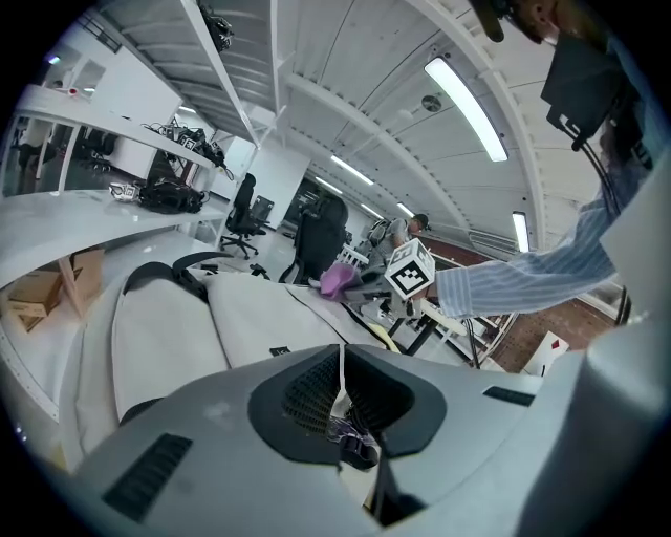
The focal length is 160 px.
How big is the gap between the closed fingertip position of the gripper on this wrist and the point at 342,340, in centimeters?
17.0

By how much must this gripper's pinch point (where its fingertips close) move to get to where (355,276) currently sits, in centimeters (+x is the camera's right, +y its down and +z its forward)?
(3.0, -3.6, 23.8)

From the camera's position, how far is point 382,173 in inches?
142.74

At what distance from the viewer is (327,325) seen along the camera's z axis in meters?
0.279

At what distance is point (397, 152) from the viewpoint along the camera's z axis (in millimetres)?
2308

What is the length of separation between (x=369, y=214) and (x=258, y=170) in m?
3.904

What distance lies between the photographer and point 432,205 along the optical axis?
3.667 m

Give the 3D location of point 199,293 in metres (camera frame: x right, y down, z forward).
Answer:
(-0.181, 0.032, 0.167)

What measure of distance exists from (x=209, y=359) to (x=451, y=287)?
0.375m

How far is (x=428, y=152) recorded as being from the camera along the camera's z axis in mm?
2097

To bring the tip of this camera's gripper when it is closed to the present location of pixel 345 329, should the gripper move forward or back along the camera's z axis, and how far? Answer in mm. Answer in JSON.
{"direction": "forward", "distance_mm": 193}

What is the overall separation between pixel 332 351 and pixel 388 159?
383.5 cm

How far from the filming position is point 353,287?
0.358 m

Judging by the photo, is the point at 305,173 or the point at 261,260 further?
the point at 305,173

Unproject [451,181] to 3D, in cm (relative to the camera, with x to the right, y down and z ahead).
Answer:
(214.6, -165.2, 242.5)

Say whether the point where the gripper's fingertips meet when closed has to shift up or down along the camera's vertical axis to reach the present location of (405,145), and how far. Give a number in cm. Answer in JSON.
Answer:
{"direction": "up", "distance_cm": 220.8}

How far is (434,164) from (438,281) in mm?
3140

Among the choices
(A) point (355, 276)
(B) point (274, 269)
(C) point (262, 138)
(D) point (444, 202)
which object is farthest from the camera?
(D) point (444, 202)

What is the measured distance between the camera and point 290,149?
4242mm

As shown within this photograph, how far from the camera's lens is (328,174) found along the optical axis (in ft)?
15.796

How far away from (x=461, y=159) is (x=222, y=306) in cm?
309.0

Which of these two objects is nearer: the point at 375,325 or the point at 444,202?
the point at 375,325

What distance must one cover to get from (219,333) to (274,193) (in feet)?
18.075

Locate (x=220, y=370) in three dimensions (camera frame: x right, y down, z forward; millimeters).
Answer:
(-102, 89, 104)

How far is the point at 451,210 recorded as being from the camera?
305.9 centimetres

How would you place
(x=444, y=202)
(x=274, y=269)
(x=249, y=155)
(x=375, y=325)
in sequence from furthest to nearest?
(x=249, y=155) → (x=444, y=202) → (x=274, y=269) → (x=375, y=325)

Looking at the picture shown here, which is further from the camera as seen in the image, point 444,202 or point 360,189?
point 360,189
